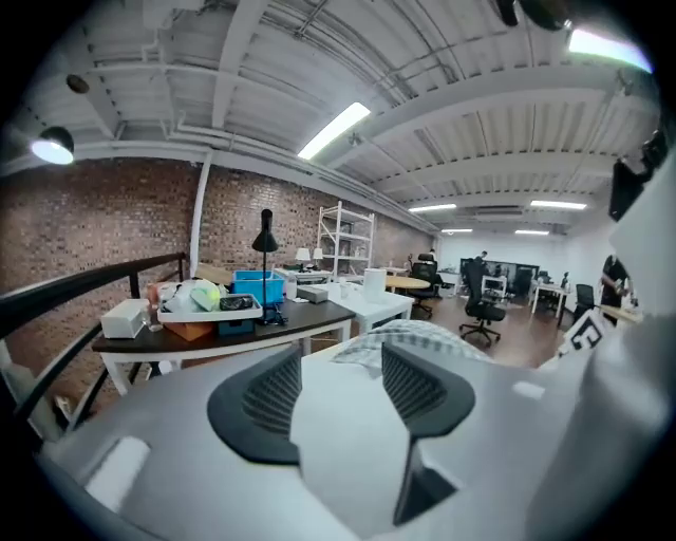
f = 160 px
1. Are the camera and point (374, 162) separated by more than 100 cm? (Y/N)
Y
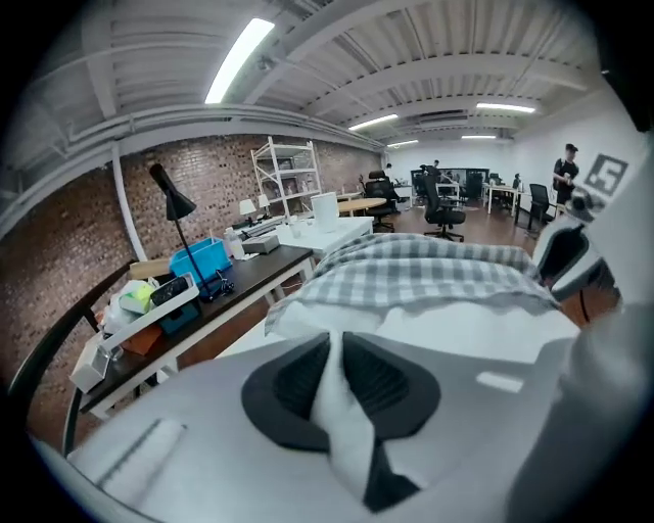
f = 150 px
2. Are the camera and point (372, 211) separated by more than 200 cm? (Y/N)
Y
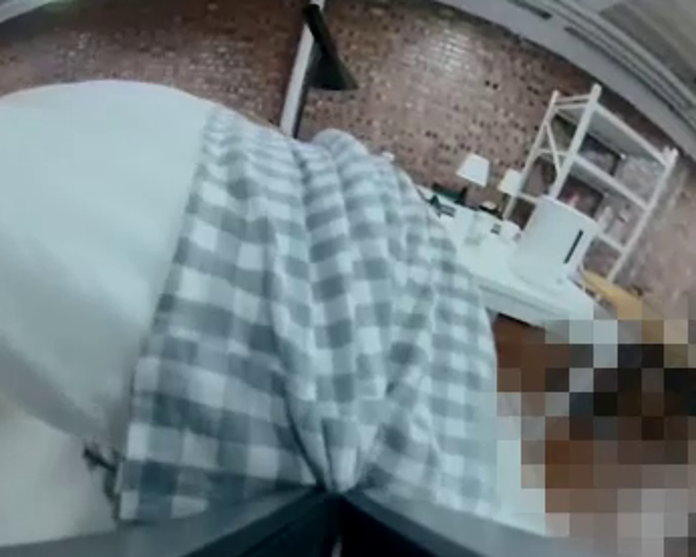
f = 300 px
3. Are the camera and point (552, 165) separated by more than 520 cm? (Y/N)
N
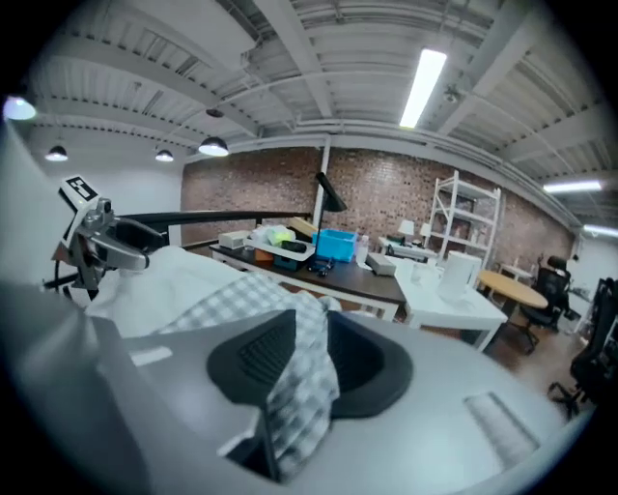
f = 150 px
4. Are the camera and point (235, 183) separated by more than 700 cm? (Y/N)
N
